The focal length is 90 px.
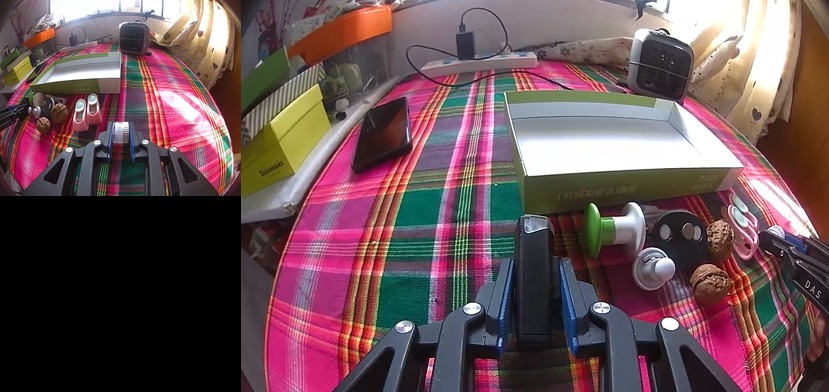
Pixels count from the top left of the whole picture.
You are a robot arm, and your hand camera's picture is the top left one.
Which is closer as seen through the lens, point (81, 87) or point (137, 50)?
point (81, 87)

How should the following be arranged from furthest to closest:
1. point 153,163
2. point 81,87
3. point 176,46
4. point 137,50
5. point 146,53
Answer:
point 176,46, point 146,53, point 137,50, point 81,87, point 153,163

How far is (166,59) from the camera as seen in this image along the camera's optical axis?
1.018 feet

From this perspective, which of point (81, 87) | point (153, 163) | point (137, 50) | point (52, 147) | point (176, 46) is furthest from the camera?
point (176, 46)

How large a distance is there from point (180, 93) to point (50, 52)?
0.816 m

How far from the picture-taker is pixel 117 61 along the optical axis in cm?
26.6

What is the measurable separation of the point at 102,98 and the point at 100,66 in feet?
0.431

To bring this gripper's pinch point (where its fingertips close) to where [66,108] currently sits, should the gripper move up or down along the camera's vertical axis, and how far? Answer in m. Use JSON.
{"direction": "up", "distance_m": 0.024}

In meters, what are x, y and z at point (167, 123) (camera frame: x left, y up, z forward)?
(-0.075, -0.035, 0.128)

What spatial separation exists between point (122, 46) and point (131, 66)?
4.95 inches

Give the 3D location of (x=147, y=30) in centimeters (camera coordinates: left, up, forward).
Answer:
(-9.7, 24.2, 24.0)

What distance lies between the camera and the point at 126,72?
0.227 m

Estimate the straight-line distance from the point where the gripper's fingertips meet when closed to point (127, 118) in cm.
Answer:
1.8

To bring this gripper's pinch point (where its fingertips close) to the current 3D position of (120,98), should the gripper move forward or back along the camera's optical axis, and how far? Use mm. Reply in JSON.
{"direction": "forward", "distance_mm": 38}

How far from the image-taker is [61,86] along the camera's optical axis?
0.159 metres

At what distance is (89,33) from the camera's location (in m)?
0.485

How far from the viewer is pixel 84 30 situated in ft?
1.532

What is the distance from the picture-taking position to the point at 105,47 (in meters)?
0.417

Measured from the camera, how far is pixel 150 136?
0.118 meters

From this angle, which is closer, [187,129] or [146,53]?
[187,129]

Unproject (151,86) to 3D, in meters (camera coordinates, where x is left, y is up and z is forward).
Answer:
(-0.070, 0.032, 0.190)

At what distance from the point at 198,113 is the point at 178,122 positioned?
0.065 meters

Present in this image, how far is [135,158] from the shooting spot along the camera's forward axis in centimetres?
6.2

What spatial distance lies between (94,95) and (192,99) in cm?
20.7

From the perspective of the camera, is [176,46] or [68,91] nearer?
[68,91]

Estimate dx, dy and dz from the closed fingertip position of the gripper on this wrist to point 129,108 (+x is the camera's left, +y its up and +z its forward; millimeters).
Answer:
(-15, 24, 22)

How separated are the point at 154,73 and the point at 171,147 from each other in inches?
8.12
